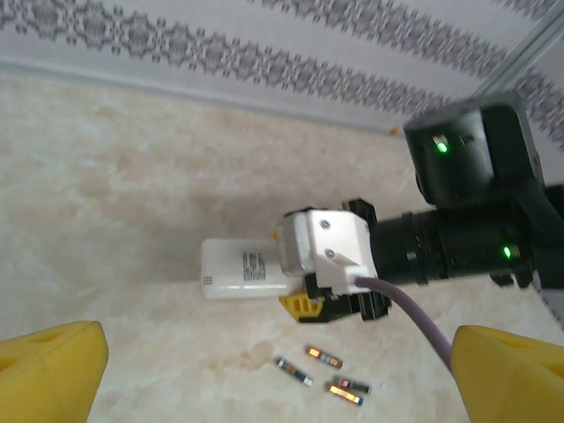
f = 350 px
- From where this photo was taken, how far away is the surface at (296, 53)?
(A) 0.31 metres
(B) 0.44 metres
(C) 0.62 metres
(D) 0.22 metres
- C
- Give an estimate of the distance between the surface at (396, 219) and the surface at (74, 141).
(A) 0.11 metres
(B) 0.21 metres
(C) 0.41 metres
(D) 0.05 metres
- C
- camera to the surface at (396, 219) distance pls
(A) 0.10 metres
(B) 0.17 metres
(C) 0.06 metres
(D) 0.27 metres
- D
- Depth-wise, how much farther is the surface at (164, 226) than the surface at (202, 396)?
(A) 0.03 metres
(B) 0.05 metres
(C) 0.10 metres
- C
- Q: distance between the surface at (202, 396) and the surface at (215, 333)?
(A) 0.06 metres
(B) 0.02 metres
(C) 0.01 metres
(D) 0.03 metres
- A
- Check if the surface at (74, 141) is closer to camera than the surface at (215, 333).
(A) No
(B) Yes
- A
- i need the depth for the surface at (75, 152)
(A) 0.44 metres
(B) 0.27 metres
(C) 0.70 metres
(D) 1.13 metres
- A
